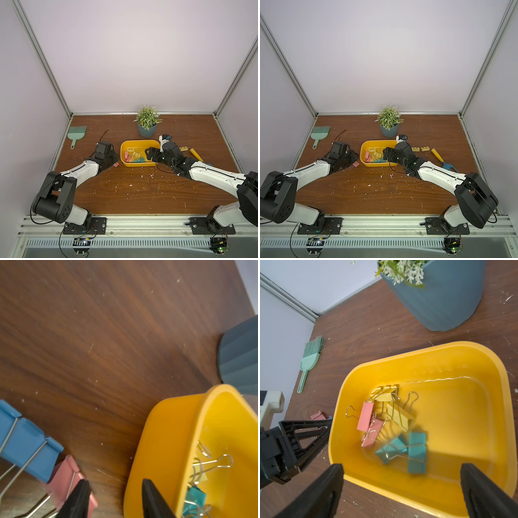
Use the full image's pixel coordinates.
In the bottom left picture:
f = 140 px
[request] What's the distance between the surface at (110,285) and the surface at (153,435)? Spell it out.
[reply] one hundred thirty-nine millimetres
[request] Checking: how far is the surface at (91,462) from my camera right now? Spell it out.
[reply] one hundred twenty-three millimetres
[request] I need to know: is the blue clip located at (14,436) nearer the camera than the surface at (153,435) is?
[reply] yes
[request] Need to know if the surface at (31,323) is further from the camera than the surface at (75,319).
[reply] no
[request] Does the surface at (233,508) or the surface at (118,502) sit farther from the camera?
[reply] the surface at (233,508)
